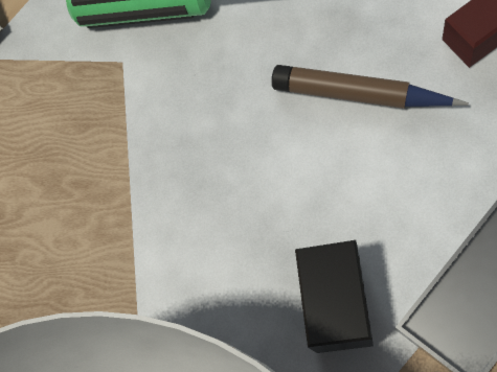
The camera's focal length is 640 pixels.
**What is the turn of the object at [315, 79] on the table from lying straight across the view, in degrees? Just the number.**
15

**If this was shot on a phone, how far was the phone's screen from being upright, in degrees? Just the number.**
68

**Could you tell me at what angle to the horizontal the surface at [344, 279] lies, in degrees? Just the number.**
0

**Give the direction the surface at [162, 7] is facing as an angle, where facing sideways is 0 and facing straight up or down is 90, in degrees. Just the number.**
38

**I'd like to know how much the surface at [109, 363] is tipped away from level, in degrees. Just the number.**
68

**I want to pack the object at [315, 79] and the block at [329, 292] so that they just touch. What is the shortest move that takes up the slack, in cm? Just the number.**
7.6

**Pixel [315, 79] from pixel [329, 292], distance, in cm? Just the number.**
11.4

